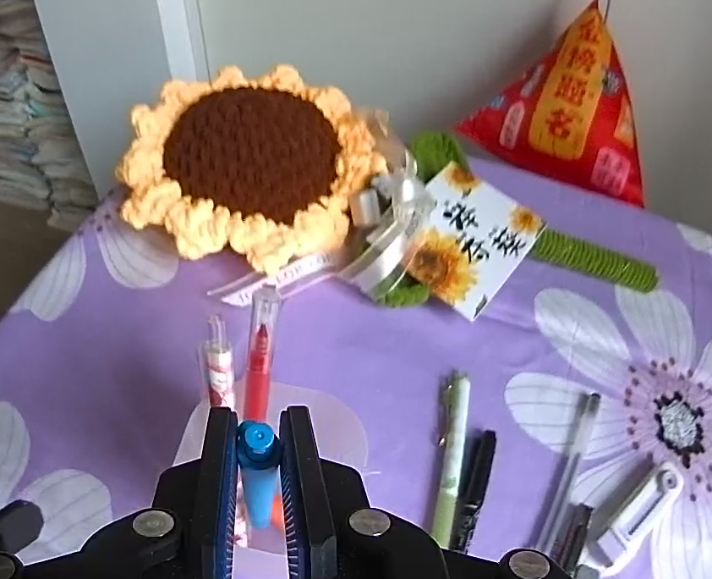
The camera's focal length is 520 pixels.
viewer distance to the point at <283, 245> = 0.34 m
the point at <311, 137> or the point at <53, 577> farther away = the point at <311, 137>
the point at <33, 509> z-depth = 0.15 m
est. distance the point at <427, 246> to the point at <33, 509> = 0.28 m
